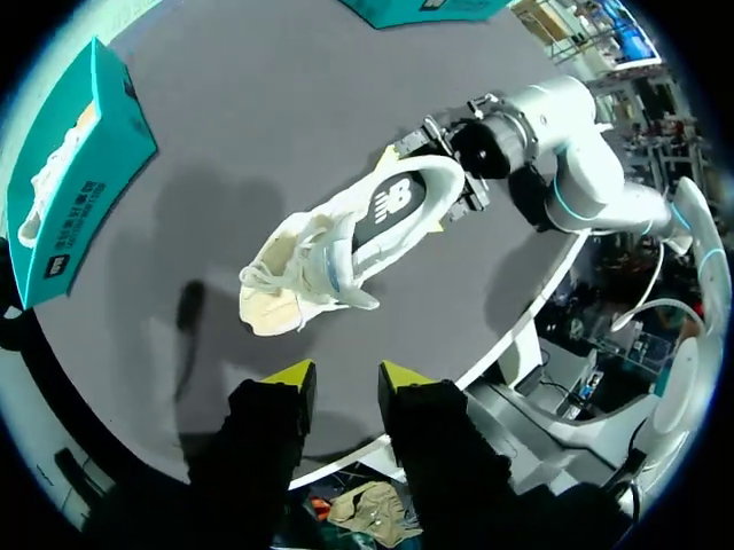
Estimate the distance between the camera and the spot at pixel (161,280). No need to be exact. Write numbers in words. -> twenty-six centimetres
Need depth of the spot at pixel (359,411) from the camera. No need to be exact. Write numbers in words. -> thirty-seven centimetres
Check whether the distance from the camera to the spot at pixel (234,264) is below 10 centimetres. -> no
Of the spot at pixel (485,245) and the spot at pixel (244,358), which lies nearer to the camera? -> the spot at pixel (244,358)
